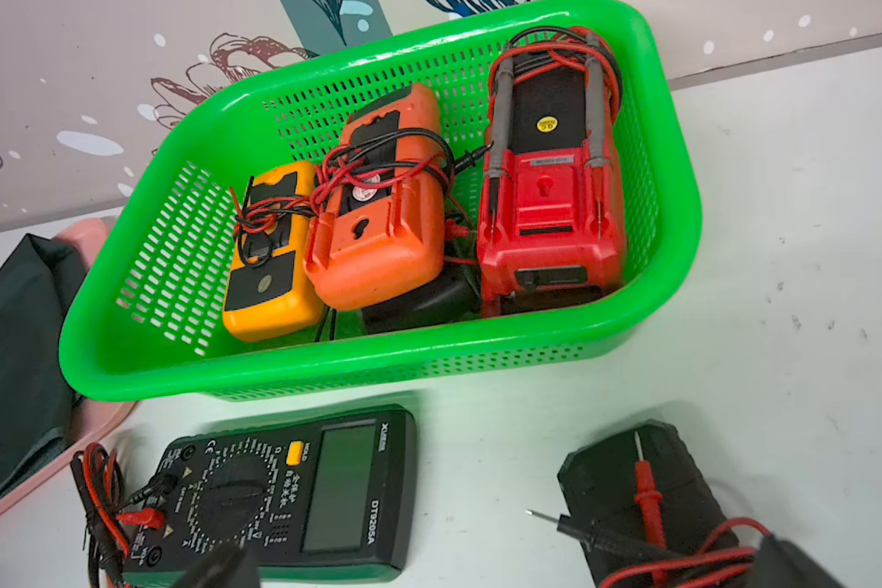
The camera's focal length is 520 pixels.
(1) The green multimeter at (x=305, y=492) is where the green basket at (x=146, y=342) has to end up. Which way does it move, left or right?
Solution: right
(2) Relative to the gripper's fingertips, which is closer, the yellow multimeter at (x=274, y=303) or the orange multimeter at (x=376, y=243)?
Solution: the orange multimeter
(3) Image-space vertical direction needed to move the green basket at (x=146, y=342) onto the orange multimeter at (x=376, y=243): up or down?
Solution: up
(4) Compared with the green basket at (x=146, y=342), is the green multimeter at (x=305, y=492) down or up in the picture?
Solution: down
